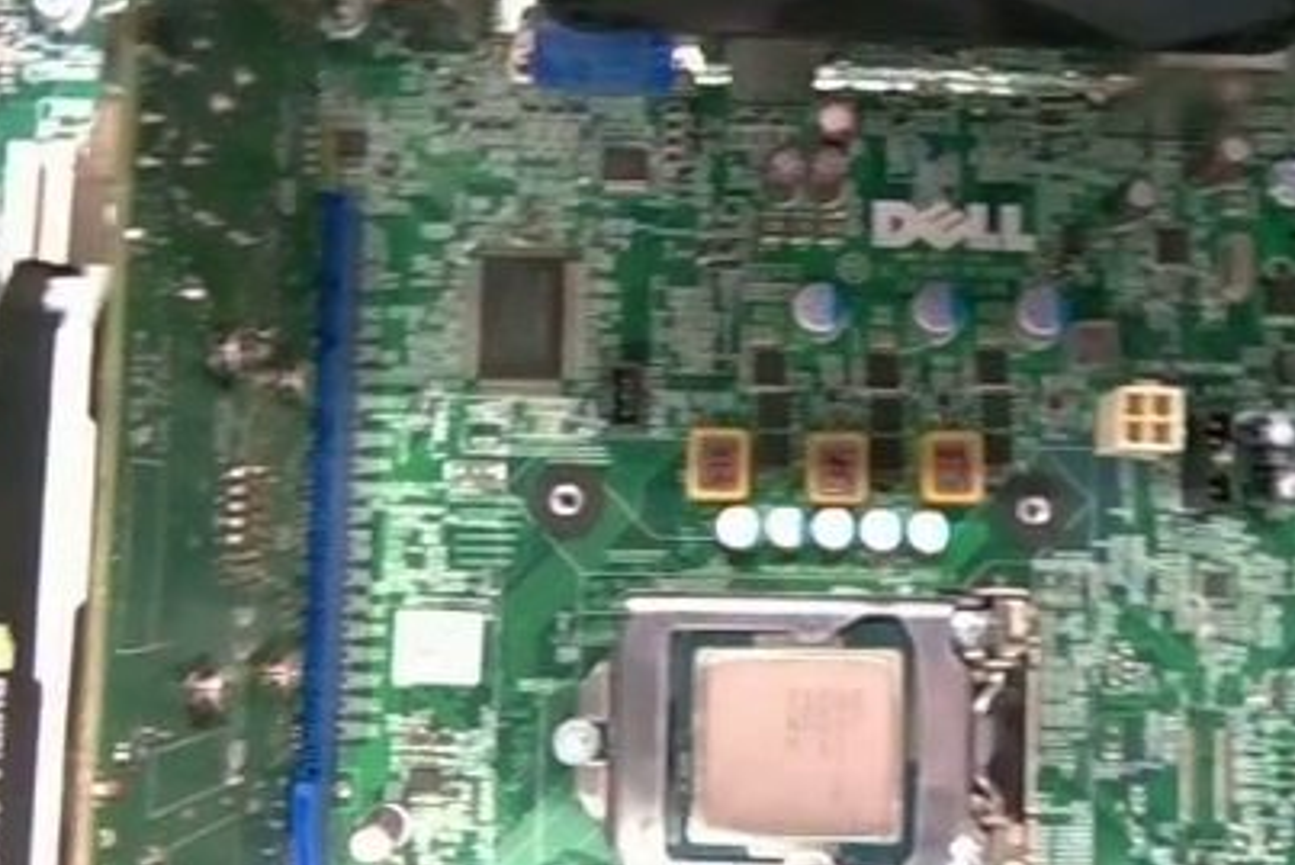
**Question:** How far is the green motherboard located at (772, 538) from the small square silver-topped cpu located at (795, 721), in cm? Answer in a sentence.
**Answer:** Between the green motherboard located at (772, 538) and the small square silver-topped cpu located at (795, 721), the distance is 2.9 centimetres.

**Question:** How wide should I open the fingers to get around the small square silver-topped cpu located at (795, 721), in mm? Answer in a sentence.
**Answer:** The span of the small square silver-topped cpu located at (795, 721) from edge to edge is 32 millimetres.

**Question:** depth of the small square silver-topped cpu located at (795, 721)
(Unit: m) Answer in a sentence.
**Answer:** The small square silver-topped cpu located at (795, 721) lies at roughly 0.197 metres from the camera.

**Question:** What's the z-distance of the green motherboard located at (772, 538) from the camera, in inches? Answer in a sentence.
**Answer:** The green motherboard located at (772, 538) appears at a camera distance of 7.8 inches.

